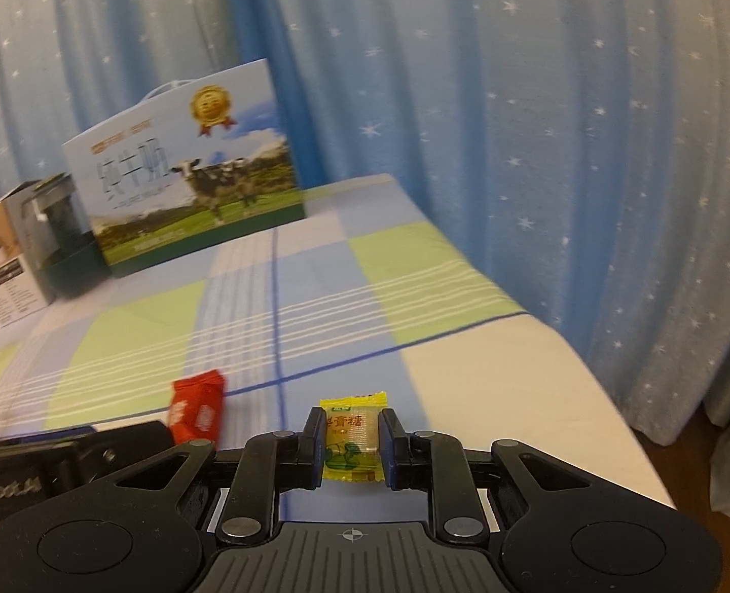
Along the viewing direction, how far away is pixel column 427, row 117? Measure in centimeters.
roughly 54.5 cm
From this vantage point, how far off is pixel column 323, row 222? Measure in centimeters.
roughly 42.8 cm
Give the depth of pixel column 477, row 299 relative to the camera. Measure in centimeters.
roughly 25.9 cm
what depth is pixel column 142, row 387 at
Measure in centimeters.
roughly 24.1 cm
